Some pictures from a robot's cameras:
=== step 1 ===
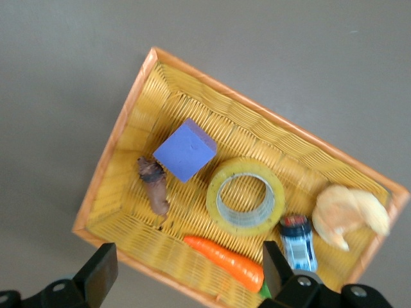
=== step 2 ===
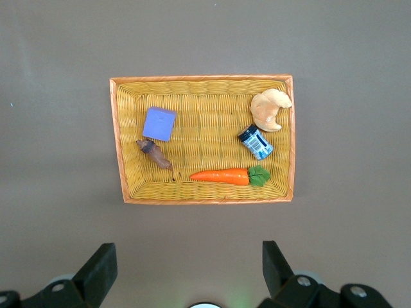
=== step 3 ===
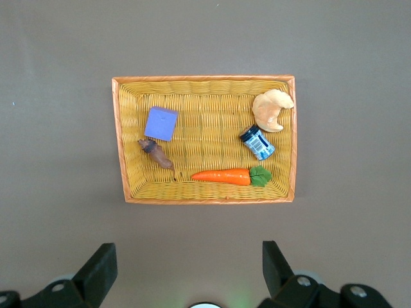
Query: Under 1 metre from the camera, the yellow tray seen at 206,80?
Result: Yep
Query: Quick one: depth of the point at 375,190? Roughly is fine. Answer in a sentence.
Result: The distance from the camera to the point at 375,190 comes out to 0.63 metres.
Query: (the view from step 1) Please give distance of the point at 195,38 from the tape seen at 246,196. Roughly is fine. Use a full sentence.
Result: Going straight from the point at 195,38 to the tape seen at 246,196 covers 0.25 metres.
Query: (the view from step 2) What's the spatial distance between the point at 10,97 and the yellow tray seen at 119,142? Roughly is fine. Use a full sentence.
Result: The yellow tray seen at 119,142 lies at a distance from the point at 10,97 of about 0.31 metres.
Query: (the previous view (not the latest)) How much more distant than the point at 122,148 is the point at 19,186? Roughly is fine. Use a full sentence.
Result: From the camera, the point at 19,186 is more distant than the point at 122,148 by 0.09 metres.
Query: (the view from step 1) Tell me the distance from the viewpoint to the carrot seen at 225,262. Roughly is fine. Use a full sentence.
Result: Seen from the camera, the carrot seen at 225,262 lies at a depth of 0.40 metres.
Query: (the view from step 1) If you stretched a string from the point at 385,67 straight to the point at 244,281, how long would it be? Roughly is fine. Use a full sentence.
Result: The straight-line distance between the point at 385,67 and the point at 244,281 is 0.39 metres.
